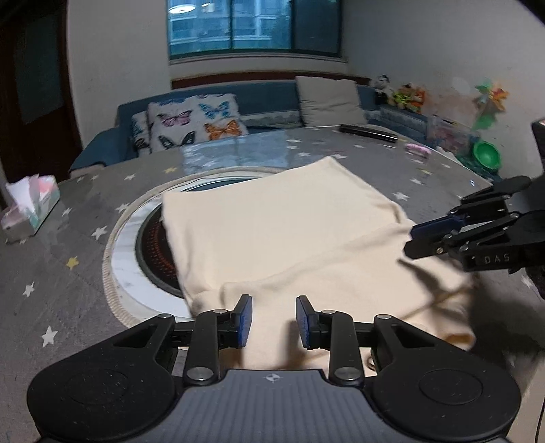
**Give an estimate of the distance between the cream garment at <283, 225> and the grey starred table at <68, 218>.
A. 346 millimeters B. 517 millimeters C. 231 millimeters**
A. 346 millimeters

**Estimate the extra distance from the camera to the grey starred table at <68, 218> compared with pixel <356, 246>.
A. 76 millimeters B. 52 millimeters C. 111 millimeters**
A. 76 millimeters

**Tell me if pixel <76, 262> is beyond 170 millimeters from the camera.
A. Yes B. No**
A. Yes

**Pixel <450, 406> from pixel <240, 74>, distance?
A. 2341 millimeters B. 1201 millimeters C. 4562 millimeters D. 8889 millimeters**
A. 2341 millimeters

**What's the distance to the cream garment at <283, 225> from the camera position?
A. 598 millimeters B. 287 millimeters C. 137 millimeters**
B. 287 millimeters

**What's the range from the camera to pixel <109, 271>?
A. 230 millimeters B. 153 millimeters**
A. 230 millimeters

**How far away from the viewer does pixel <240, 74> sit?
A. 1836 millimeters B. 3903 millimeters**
A. 1836 millimeters

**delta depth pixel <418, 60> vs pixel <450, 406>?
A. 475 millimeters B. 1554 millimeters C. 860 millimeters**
B. 1554 millimeters

